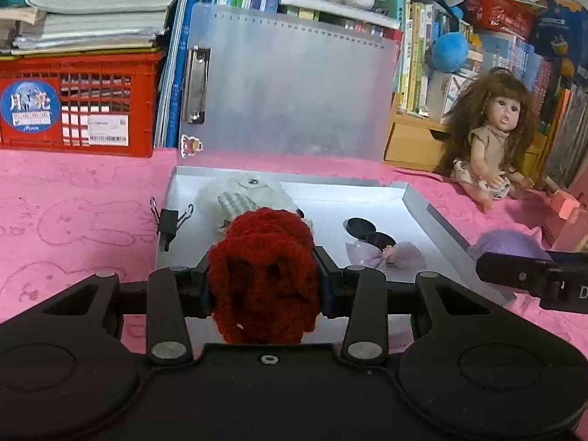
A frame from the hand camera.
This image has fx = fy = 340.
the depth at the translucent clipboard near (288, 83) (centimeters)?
45.5
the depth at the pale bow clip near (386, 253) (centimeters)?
29.7
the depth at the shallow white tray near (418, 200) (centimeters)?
39.2
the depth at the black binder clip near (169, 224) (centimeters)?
25.8
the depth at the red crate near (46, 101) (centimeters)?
37.5
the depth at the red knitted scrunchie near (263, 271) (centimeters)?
11.1
